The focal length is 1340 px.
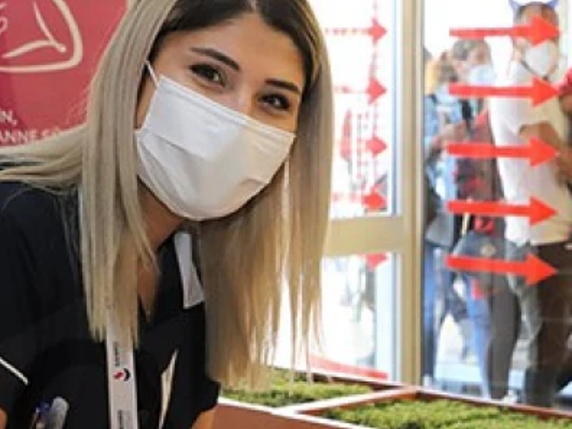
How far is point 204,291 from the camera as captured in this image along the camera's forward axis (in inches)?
68.1

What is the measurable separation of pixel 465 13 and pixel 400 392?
2427mm

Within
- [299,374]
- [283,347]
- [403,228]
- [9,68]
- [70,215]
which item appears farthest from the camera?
[403,228]

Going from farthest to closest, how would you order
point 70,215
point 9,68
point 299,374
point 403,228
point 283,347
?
1. point 403,228
2. point 299,374
3. point 9,68
4. point 283,347
5. point 70,215

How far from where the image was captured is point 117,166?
1554 millimetres

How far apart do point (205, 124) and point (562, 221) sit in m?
4.28

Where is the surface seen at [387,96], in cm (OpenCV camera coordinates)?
(43, -50, 564)

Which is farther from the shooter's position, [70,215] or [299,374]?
[299,374]

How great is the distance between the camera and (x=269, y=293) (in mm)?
1771

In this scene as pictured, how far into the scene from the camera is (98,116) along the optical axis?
62.3 inches

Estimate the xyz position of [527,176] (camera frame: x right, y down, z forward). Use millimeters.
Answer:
(1032, -162, 5667)

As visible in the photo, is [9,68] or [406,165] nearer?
[9,68]

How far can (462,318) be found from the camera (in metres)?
5.87

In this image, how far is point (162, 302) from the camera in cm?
166

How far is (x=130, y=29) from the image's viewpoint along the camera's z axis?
5.27 feet

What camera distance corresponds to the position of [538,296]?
5.75 metres

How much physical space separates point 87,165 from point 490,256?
434 cm

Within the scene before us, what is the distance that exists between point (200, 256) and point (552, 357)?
4267mm

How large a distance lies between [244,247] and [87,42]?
5.79ft

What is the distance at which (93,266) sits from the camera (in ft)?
4.90

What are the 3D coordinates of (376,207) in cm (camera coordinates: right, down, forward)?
(38, -3, 558)

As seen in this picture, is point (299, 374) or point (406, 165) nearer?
point (299, 374)

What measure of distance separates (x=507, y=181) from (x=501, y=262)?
352mm
